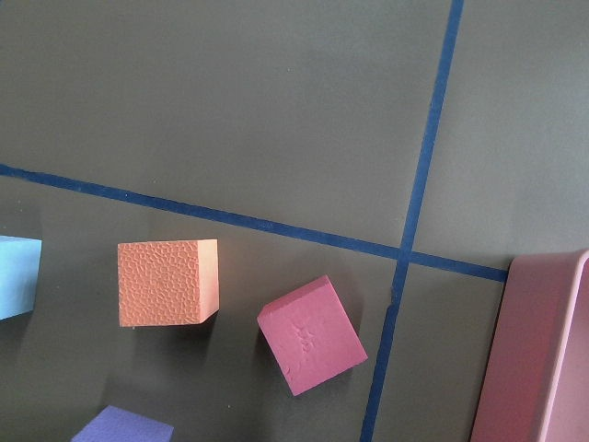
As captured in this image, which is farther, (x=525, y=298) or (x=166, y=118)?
(x=166, y=118)

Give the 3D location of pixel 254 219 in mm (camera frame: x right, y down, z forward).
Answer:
(-36, 0, 367)

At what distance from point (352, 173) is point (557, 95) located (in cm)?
18.6

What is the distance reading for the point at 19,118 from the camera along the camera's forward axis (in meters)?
0.37

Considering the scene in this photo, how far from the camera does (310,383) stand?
305mm

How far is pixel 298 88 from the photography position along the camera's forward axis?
36.8 centimetres

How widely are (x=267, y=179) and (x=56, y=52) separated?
21.8 cm

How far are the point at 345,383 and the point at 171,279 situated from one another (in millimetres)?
172

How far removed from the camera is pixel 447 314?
0.36 m

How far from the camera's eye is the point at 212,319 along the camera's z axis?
1.198 feet

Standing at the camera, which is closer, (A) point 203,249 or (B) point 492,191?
(A) point 203,249

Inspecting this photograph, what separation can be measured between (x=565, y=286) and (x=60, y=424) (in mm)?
411

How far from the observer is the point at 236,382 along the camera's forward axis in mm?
364

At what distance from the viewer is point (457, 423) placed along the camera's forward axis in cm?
35.8

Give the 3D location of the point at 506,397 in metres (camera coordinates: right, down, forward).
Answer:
(0.156, 0.131, 0.313)

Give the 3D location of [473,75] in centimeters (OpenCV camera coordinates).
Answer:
(15.2, -12.4, 36.4)

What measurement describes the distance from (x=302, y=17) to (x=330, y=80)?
2.37 inches

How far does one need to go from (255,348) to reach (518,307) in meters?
0.21

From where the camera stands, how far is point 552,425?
35.6 centimetres

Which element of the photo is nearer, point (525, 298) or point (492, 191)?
point (525, 298)

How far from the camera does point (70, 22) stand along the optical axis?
0.38m
